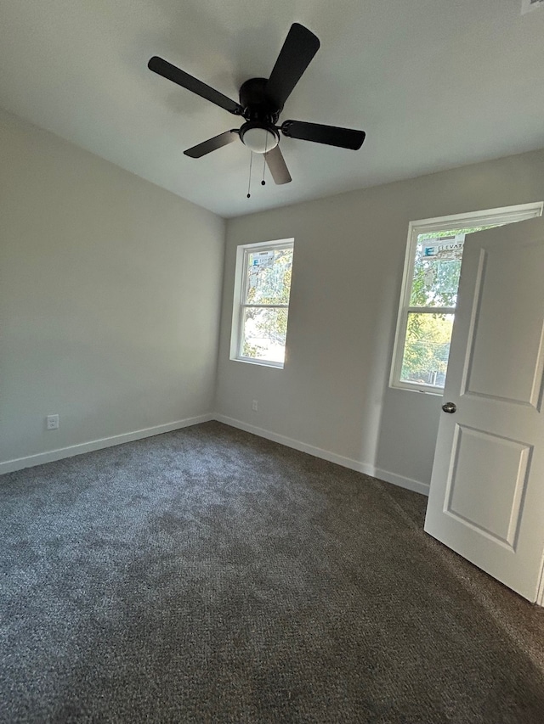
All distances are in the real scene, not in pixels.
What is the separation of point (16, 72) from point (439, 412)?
368 centimetres

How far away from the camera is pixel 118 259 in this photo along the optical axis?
2.92 m

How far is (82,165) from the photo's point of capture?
2586 millimetres

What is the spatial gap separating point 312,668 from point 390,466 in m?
1.86

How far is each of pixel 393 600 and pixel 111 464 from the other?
7.81ft

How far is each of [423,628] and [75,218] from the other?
3.62 meters

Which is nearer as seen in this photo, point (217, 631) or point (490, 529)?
point (217, 631)

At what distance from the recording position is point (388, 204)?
2.72 metres

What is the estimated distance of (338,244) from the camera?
2998 millimetres

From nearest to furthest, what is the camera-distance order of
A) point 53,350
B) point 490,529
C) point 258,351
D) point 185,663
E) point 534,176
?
point 185,663 < point 490,529 < point 534,176 < point 53,350 < point 258,351

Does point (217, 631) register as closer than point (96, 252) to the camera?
Yes

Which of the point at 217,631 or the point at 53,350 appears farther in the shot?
the point at 53,350

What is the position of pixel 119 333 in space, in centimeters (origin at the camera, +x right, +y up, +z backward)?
(-153, 29, -304)

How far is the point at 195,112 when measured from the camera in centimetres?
197

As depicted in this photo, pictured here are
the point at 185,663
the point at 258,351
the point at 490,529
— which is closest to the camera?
the point at 185,663

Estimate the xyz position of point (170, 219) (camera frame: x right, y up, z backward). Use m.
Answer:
(-1.11, 1.56, -3.30)

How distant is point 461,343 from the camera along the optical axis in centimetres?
191

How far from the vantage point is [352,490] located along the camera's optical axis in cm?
258

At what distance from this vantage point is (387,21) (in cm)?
135

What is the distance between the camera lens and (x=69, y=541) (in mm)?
1766

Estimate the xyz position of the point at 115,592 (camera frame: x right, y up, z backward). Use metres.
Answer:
(-0.75, -1.10, -1.44)

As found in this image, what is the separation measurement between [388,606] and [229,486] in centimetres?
138

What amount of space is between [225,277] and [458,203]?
2.62m
